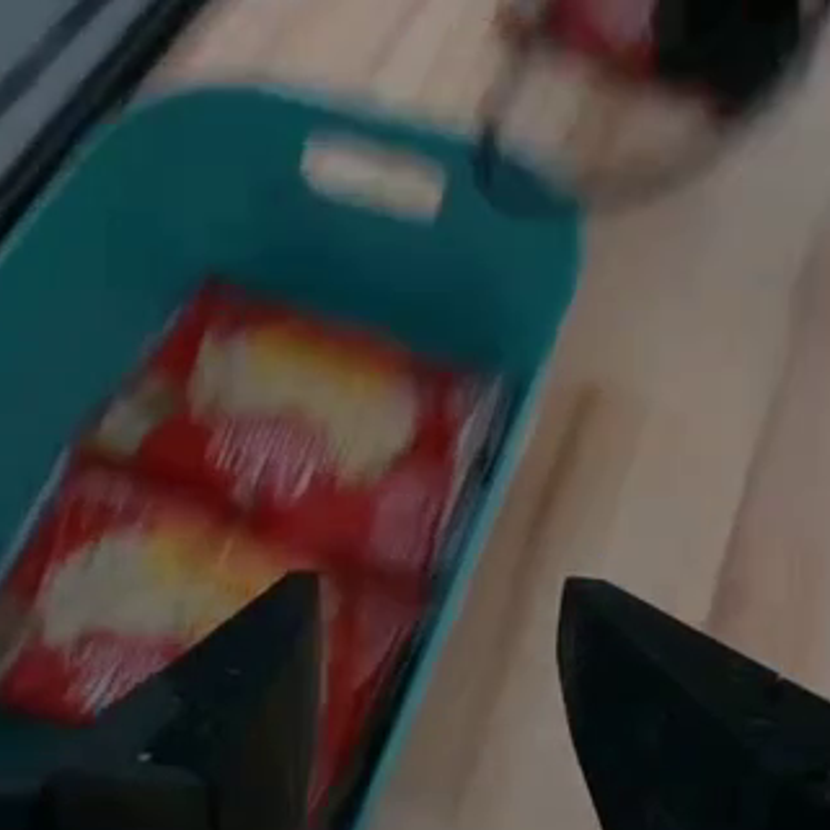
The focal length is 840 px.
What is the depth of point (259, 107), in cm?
31.8
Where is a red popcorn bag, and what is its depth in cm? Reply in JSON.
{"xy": [280, 412], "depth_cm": 34.7}
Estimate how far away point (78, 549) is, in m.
0.326
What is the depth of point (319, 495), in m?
0.328
